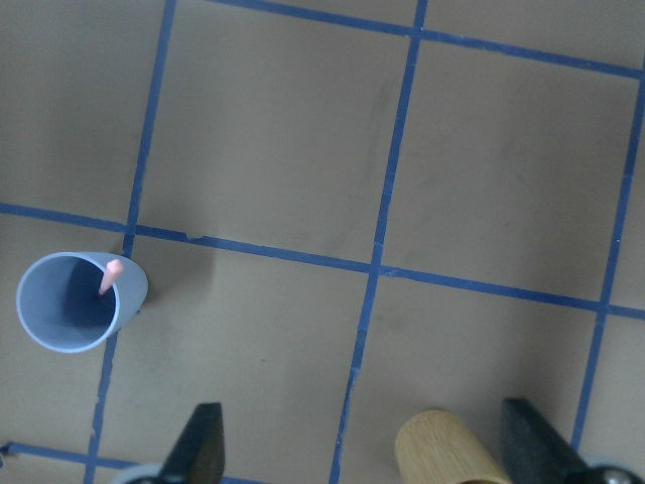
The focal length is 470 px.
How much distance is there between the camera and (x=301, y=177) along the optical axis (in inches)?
18.17

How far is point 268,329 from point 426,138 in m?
0.245

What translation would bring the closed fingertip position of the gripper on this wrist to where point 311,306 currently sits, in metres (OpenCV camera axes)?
(-0.024, 0.006, 0.306)

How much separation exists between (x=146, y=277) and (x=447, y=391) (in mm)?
322

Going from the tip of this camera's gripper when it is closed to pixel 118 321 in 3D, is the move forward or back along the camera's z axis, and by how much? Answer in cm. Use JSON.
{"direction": "forward", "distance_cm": 20.9}

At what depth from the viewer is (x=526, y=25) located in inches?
18.13

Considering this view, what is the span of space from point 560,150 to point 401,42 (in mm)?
191

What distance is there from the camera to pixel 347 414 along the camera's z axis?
0.471 metres

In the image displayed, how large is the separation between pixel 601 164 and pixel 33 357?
0.597m

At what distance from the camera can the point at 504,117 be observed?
1.519 ft

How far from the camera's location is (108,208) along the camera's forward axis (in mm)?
459

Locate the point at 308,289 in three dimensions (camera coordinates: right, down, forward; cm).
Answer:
(-1.6, 4.8, 46.6)

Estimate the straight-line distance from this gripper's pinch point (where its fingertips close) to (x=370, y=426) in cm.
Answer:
33.9

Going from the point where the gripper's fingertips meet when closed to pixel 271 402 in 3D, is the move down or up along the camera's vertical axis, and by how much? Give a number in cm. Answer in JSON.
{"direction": "down", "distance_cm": 10.3}

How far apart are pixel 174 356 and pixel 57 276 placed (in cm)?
13.3

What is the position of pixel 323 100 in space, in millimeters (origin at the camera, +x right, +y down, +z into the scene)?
(-2, -139, 459)

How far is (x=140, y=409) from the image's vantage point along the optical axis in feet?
1.534

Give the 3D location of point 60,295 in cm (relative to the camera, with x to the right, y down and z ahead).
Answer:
(-22.9, 4.7, 40.7)

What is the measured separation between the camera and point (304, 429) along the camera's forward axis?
471mm

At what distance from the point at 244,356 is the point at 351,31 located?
33.6 centimetres

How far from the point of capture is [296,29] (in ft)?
1.497

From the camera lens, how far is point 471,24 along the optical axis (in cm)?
45.9
